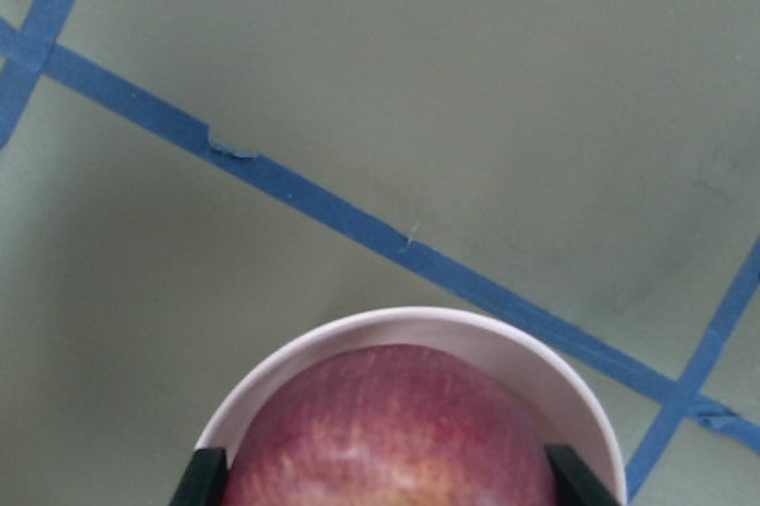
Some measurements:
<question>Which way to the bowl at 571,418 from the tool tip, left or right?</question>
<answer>right</answer>
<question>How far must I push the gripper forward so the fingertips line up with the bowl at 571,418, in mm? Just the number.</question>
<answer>63</answer>
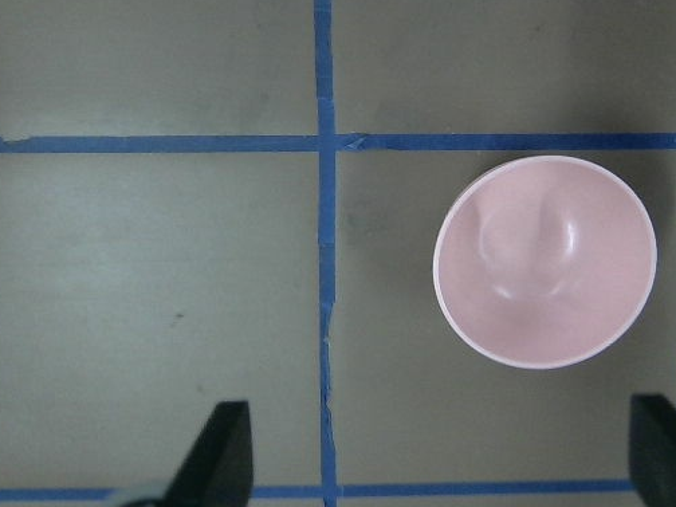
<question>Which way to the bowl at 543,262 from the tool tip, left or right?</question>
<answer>right</answer>
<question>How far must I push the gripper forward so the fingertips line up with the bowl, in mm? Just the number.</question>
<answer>225</answer>
